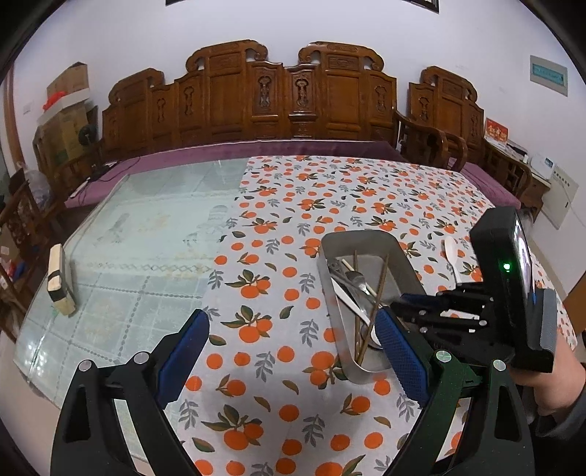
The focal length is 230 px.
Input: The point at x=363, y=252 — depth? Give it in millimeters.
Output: 362 mm
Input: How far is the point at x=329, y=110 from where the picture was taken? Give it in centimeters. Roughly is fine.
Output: 113 cm
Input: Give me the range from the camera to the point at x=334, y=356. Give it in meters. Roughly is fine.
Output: 0.25 m
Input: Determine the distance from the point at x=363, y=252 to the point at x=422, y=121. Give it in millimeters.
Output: 1358 mm
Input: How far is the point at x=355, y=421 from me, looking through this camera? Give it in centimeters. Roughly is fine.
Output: 19 cm
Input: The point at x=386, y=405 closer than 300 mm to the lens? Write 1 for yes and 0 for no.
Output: 1
